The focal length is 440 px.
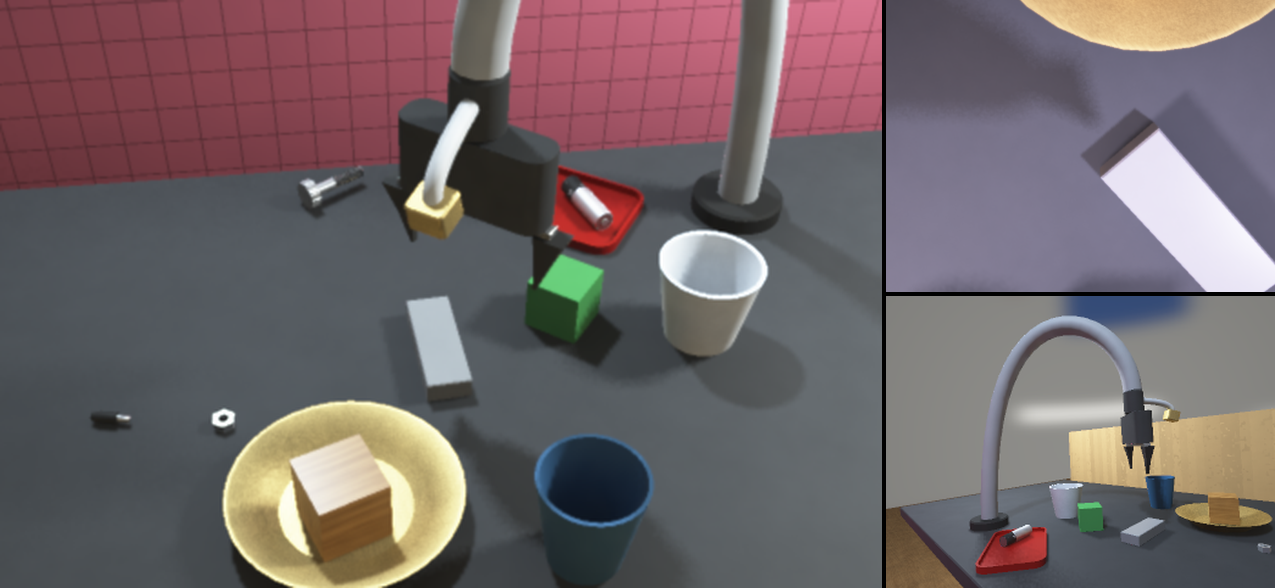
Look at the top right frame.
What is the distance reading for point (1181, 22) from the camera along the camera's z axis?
0.667 ft

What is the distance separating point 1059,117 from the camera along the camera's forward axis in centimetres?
23.4

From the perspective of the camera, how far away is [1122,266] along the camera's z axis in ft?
0.831

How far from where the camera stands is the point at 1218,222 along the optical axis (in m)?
0.225

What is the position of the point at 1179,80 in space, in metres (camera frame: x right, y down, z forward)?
(0.052, -0.034, 0.228)

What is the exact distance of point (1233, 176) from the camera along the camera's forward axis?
0.786 ft

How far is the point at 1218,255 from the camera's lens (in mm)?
230

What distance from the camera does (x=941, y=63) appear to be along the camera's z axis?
0.749ft

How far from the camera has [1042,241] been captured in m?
0.251

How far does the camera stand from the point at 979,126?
23.6 cm
